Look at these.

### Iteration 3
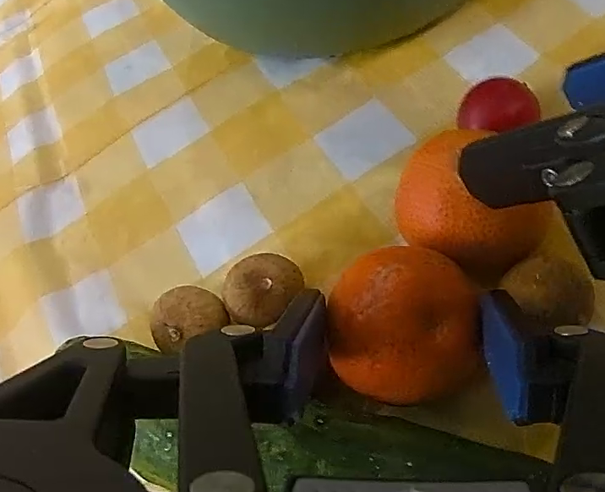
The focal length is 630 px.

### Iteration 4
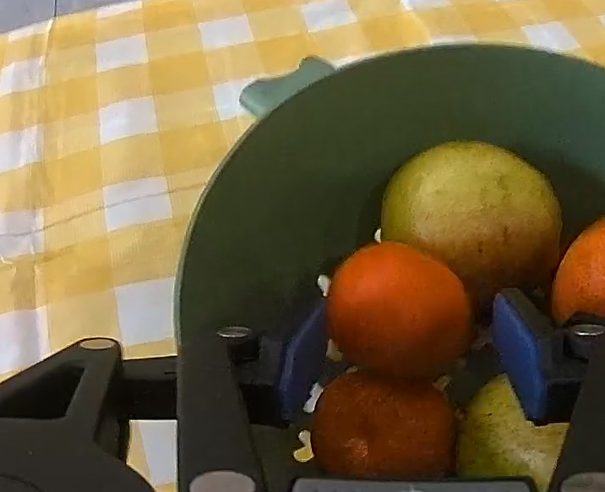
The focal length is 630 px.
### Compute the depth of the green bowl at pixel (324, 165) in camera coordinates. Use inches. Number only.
8.5

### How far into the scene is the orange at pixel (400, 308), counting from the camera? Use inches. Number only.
5.9

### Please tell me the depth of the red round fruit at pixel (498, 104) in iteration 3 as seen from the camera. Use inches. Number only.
7.9

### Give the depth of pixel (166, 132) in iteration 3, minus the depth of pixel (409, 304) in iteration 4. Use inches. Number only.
4.6

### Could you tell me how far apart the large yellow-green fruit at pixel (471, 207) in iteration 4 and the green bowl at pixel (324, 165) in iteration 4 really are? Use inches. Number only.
2.1

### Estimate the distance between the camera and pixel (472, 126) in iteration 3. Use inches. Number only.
8.0

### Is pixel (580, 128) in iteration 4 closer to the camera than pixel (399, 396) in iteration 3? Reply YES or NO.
NO

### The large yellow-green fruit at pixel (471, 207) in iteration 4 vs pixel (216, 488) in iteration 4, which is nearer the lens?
pixel (216, 488) in iteration 4

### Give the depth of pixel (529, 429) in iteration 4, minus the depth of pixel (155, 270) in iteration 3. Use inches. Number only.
-2.8

